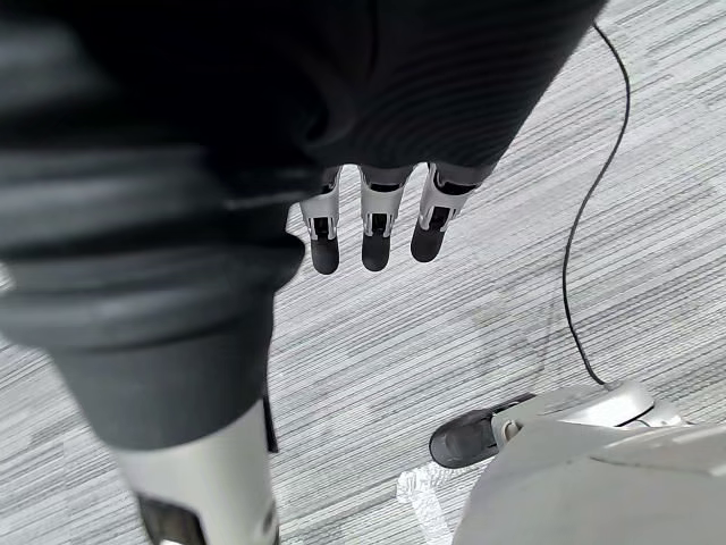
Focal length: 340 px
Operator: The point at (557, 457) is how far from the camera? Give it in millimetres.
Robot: 144 millimetres
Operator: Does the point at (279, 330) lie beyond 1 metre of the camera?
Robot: no
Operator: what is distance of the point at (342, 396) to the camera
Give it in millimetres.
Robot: 594 millimetres
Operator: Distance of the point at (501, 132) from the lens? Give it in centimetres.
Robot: 7.3 centimetres
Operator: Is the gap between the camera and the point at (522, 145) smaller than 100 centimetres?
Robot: yes
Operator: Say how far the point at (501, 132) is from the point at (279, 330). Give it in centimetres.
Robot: 61.6 centimetres
